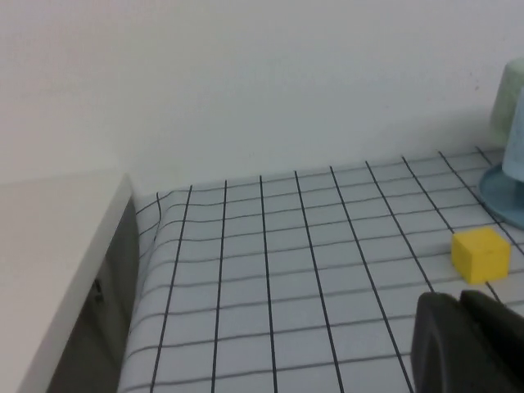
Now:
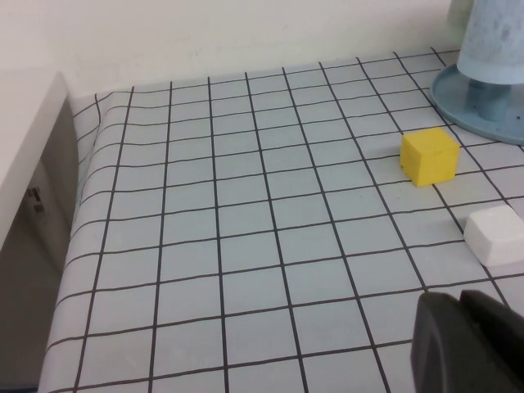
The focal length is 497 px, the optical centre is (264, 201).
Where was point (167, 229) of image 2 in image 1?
[222, 324]
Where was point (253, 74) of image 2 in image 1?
[302, 173]
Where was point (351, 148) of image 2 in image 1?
[401, 245]
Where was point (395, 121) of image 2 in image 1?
[444, 218]
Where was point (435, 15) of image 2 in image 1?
[477, 116]
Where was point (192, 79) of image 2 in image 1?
[245, 178]
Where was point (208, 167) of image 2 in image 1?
[261, 262]
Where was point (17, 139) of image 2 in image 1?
[87, 236]
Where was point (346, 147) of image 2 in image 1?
[396, 244]
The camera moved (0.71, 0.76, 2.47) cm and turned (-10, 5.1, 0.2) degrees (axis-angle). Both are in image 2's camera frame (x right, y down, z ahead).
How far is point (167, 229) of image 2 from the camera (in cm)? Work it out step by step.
In image 1: (222, 324)
Lens distortion: small
Without the rotation = (222, 324) rotated by (10, -5.1, -0.2) degrees = (179, 236)
Parallax in x = 179 - 167 = 12 px
Pixels from centre = 179 - 264 = -85 px
Depth = (focal length * move right - pixels from centre * move ahead) / parallax = (497 * 0.71 - (-85) * 2.47) / 12 = (352.87 - (-209.95)) / 12 = 562.82 / 12 = 46.9 cm
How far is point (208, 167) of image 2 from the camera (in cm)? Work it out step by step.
In image 1: (261, 262)
Lens distortion: small
Without the rotation = (261, 262) rotated by (10, -5.1, -0.2) degrees = (217, 175)
Parallax in x = 217 - 208 = 9 px, too small to triangulate
Estimated depth ~ 54.4 cm
